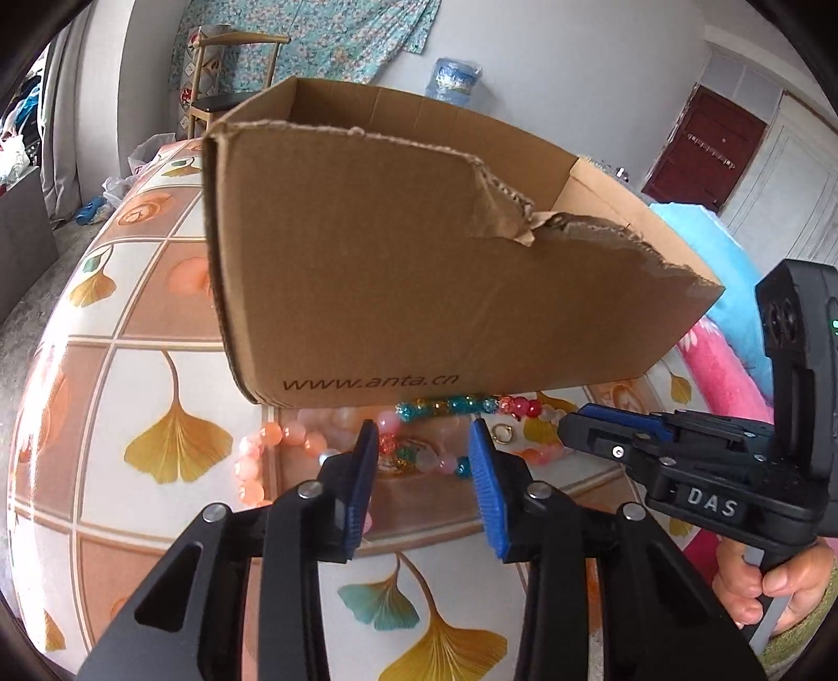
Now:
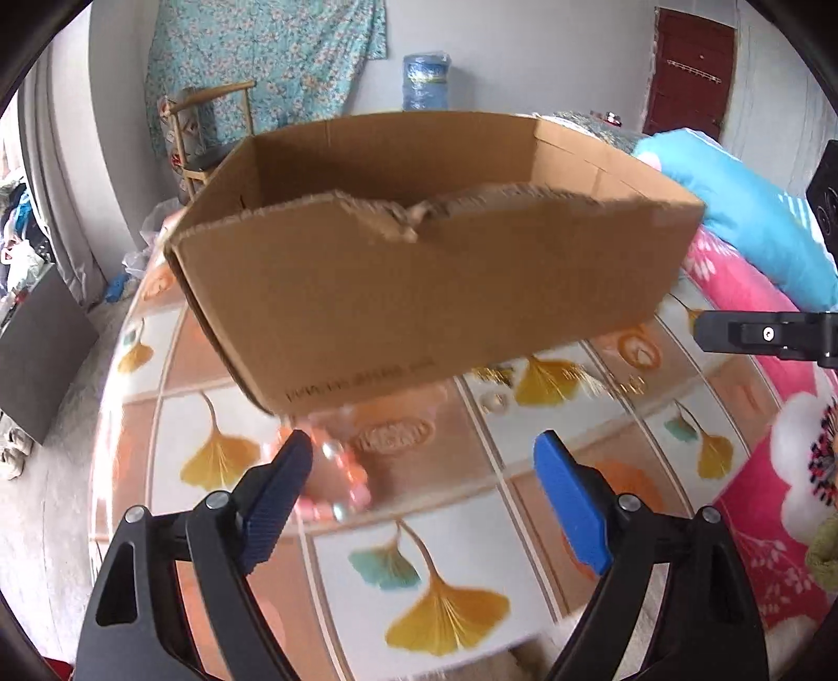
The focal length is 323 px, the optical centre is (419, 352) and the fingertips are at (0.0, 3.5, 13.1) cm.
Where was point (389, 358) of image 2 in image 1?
[419, 363]
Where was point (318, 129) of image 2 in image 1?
[367, 94]
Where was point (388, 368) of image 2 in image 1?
[412, 374]
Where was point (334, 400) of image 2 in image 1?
[335, 399]
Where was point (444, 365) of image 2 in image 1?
[463, 383]
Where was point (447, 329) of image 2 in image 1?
[489, 345]
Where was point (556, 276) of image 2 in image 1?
[599, 319]
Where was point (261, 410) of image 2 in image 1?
[243, 394]
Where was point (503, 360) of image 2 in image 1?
[517, 390]
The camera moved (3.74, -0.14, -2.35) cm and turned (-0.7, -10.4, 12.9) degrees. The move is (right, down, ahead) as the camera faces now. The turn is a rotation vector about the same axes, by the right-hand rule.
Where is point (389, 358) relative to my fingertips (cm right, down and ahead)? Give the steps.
In image 1: (419, 363)
Lens distortion: small
Corrected for the turn = (419, 363) rotated by (0.7, 10.4, -12.9) degrees = (480, 352)
Disparity in x = 480 − 389 = 91 px
Pixels from centre = 480 − 419 = 61 px
Depth = (focal length × move right − pixels from centre × move ahead) / disparity = (323 × 3.74 − 61 × (-2.35)) / 91 = (1208.02 − (-143.35)) / 91 = 1351.37 / 91 = 14.9 cm
Right of the camera = (x − centre x) × depth / focal length = (389 − 419) × 14.9 / 323 = -1.4 cm
Down from the camera = (y − centre y) × depth / focal length = (358 − 352) × 14.9 / 323 = 0.3 cm
Offset = (right, down, depth) − fingertips = (-1.4, 0.3, 14.9) − (0.0, 3.5, 13.1) = (-1.4, -3.2, 1.8) cm
Would closing now pinch that exact spot? no
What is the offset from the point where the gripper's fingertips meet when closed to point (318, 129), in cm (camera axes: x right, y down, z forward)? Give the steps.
In image 1: (367, 94)
Lens distortion: noticeable, but triangulation still works here
Corrected for the turn = (367, 94) rotated by (0.7, 10.4, -12.9) degrees = (370, 106)
Disparity in x = 370 − 318 = 52 px
Pixels from centre = 370 − 419 = -49 px
Depth = (focal length × move right − pixels from centre × move ahead) / disparity = (323 × 3.74 − (-49) × (-2.35)) / 52 = (1208.02 − 115.15) / 52 = 1092.87 / 52 = 21.0 cm
Right of the camera ≈ -8.4 cm
Down from the camera ≈ -18.4 cm
Offset = (right, down, depth) − fingertips = (-8.4, -18.4, 21.0) − (0.0, 3.5, 13.1) = (-8.4, -21.9, 7.9) cm
Would closing now pinch that exact spot? no
